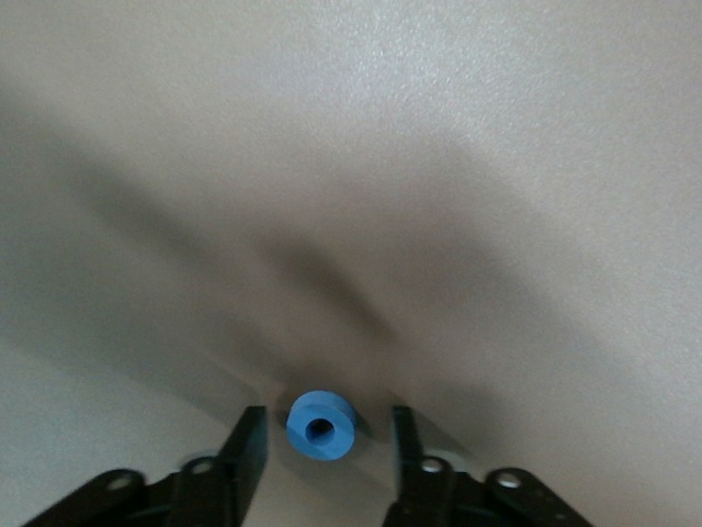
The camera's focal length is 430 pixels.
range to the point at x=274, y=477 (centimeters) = 17
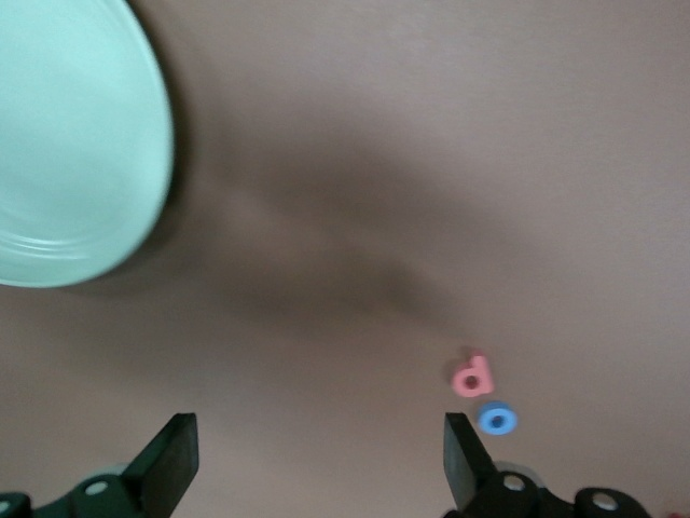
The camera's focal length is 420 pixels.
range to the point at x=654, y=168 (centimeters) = 23
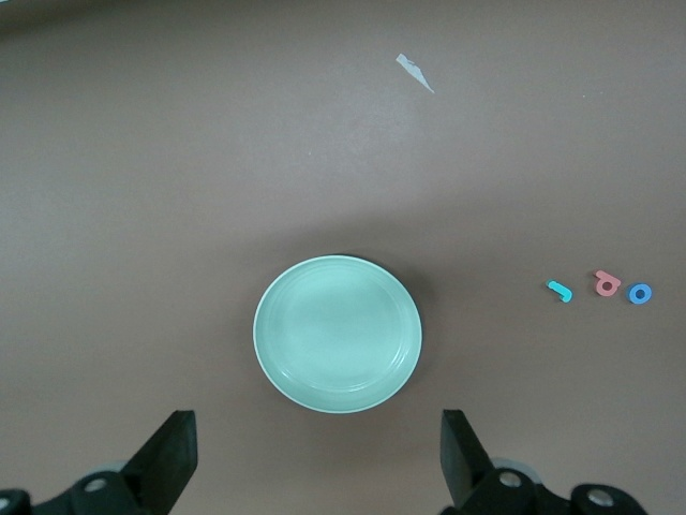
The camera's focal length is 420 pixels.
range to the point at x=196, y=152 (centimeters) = 47
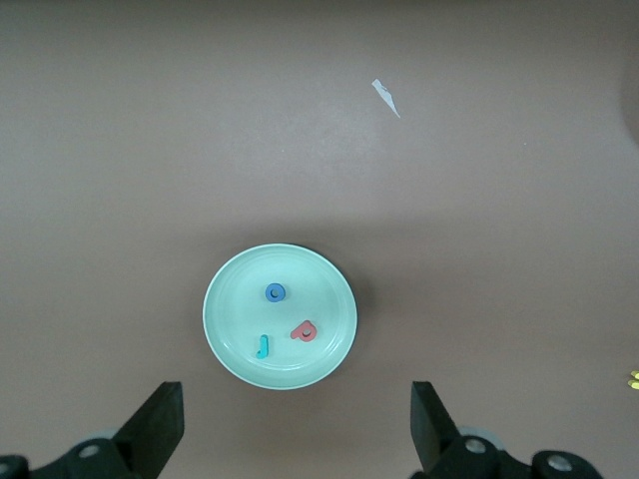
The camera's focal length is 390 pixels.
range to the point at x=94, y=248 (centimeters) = 51
